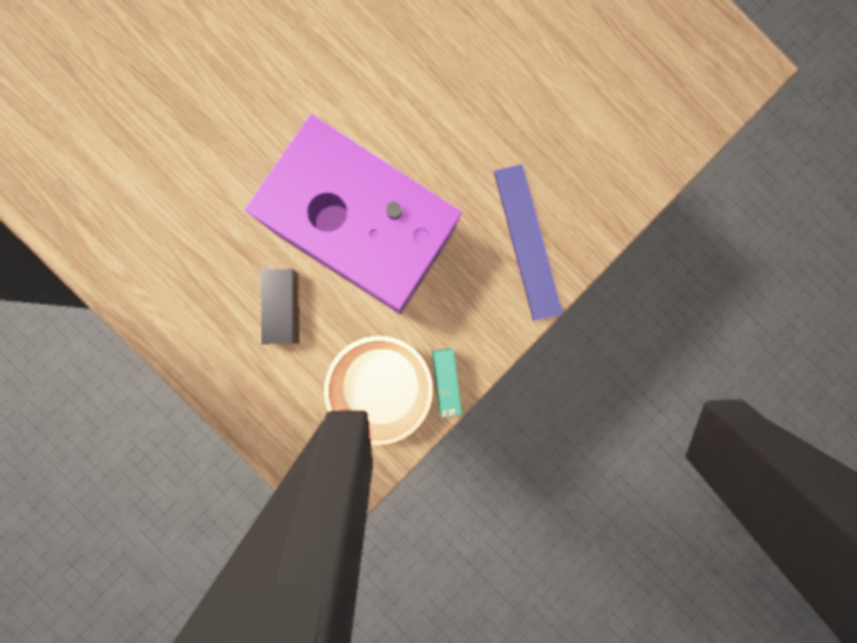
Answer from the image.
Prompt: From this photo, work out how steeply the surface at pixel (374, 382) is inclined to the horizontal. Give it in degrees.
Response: Approximately 0°.

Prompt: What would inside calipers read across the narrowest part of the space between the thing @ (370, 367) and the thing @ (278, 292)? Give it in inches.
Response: Approximately 1.5 in.

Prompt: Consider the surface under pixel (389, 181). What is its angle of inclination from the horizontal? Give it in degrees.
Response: Approximately 0°.

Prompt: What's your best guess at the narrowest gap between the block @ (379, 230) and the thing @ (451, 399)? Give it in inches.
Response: Approximately 1.6 in.

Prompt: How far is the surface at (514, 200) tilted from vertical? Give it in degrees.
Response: Approximately 90°.

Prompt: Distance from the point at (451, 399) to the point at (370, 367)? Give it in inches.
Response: Approximately 3.0 in.

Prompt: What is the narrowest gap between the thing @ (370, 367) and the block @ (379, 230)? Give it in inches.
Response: Approximately 0.8 in.

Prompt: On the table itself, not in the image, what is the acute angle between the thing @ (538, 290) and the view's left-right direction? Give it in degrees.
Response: Approximately 76°.

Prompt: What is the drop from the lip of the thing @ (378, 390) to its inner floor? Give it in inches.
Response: Approximately 1.0 in.

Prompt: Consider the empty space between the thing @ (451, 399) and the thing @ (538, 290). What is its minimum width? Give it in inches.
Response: Approximately 3.1 in.

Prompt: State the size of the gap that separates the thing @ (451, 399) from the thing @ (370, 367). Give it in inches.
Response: Approximately 0.2 in.

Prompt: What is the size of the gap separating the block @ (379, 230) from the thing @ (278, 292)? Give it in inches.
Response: Approximately 0.7 in.

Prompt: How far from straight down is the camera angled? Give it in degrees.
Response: Approximately 4°.

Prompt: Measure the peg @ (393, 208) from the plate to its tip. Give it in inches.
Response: Approximately 0.3 in.

